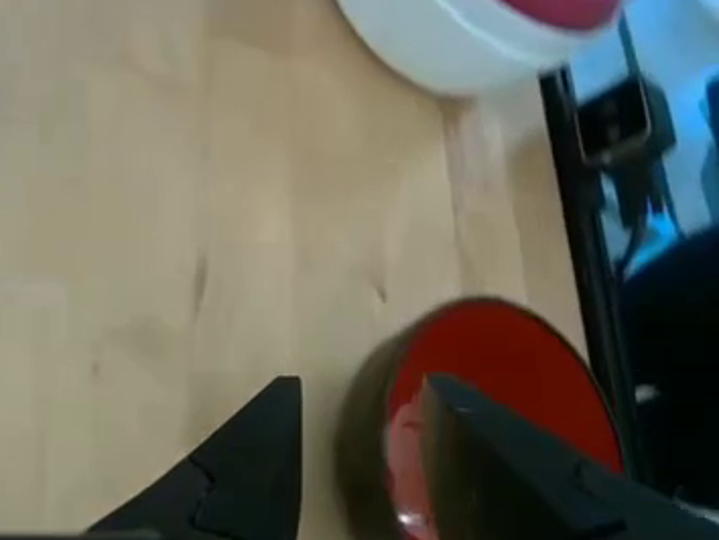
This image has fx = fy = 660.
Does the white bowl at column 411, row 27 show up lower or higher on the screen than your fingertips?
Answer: higher
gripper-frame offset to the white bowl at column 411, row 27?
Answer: 4.8 cm to the right / 6.6 cm up / 24.0 cm forward
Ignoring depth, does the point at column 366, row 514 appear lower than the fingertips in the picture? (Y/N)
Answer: Y
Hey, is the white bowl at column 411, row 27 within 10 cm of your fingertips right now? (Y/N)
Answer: N
